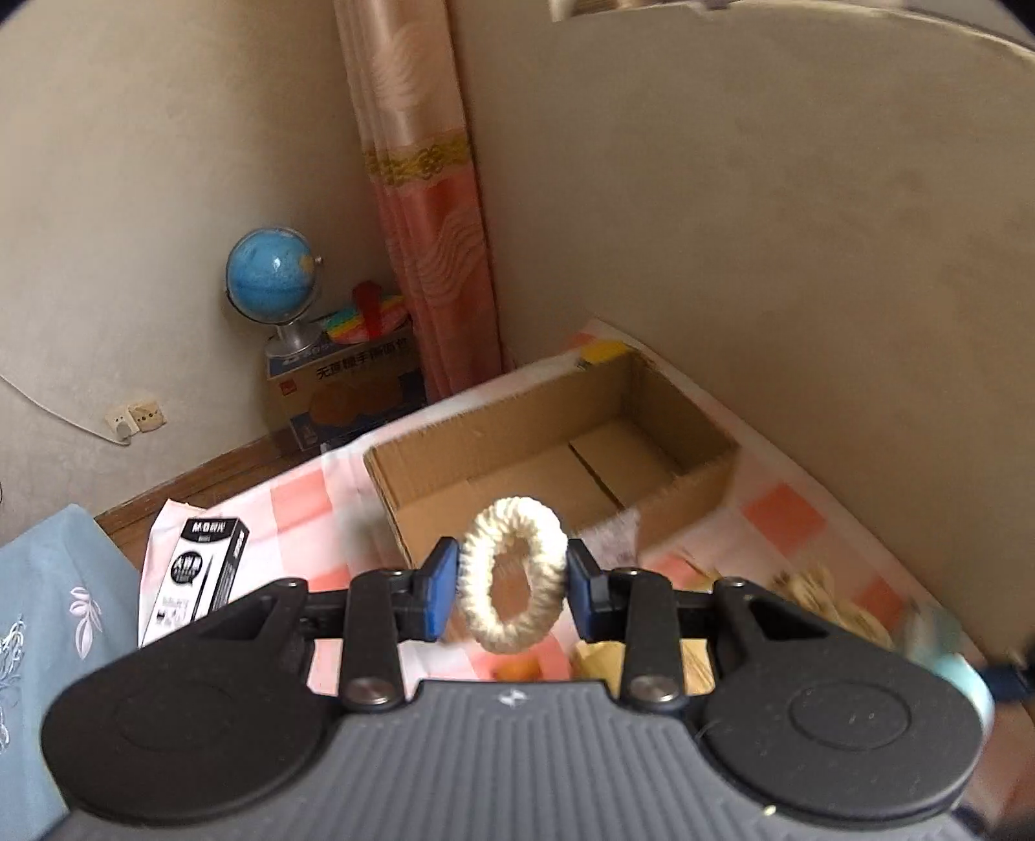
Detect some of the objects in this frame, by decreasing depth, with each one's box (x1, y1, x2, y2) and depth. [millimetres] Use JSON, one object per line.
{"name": "brown cardboard carton", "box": [267, 323, 425, 448], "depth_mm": 986}
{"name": "white power plug", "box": [104, 405, 140, 441], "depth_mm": 964}
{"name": "blue globe", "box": [226, 228, 318, 324], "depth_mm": 827}
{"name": "pink curtain", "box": [335, 0, 501, 400], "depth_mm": 531}
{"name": "yellow object", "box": [580, 340, 633, 366], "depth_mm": 447}
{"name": "open cardboard box", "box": [365, 346, 737, 618], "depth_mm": 384}
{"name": "white and black box", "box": [142, 518, 249, 644], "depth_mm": 318}
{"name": "yellow object", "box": [768, 566, 893, 650], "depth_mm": 247}
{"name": "yellow object", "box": [571, 639, 715, 697], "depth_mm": 214}

